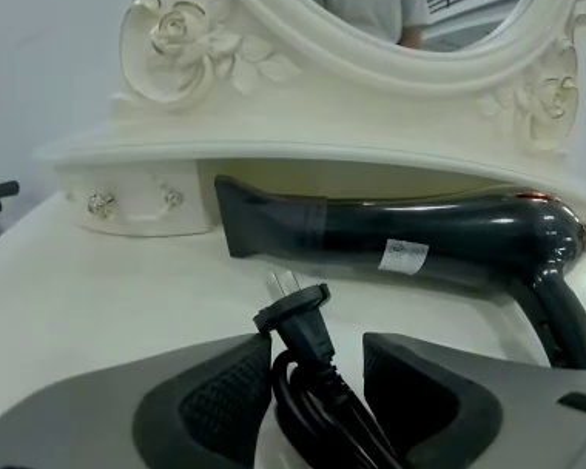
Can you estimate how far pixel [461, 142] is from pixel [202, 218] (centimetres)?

Close to 32.4 centimetres.

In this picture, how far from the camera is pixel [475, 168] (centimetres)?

That's 16.1 centimetres.

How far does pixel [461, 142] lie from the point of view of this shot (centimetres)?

I'd estimate 24.7 centimetres.

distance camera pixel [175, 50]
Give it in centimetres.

Looks like 19.6 centimetres.

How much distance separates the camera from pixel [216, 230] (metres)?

Estimated at 0.219 metres.

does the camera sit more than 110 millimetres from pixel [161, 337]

Yep

